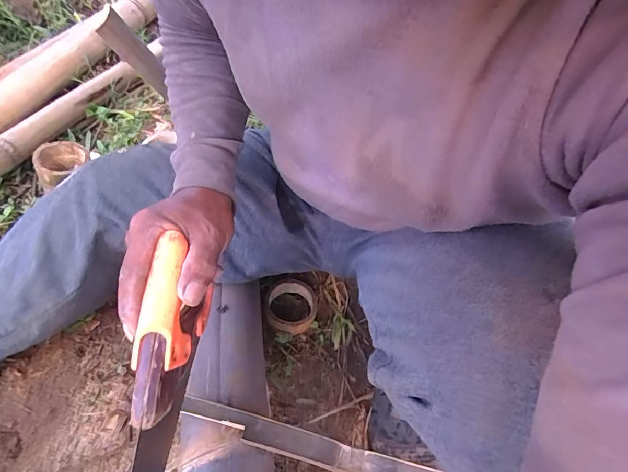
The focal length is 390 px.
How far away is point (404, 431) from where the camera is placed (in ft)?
1.601

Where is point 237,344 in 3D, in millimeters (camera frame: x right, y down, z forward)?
(-93, 133, 478)

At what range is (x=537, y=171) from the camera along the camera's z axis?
0.510 feet

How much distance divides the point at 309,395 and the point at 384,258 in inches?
13.24

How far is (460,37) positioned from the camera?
154mm

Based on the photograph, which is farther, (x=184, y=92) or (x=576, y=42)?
(x=184, y=92)

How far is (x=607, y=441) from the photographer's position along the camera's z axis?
0.118 metres

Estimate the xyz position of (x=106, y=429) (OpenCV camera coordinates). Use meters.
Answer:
(-0.273, 0.254, 0.514)

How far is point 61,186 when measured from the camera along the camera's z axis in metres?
0.489

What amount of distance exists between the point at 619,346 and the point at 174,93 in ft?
1.323

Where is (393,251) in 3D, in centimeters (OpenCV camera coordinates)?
(6.3, 1.3, 30.6)

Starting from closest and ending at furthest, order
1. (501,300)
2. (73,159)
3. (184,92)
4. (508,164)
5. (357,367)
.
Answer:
(508,164)
(501,300)
(184,92)
(357,367)
(73,159)

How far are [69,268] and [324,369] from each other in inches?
14.60

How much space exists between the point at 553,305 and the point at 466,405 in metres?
0.061

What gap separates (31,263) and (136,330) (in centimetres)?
29.0

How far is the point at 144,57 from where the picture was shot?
525 mm

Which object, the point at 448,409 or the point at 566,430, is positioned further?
the point at 448,409

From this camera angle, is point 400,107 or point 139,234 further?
point 139,234

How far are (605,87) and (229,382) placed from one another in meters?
0.429

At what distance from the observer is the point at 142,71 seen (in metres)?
0.527

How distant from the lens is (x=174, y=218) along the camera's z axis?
0.312 m

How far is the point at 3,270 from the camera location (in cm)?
48.8

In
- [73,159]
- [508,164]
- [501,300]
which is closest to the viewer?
[508,164]
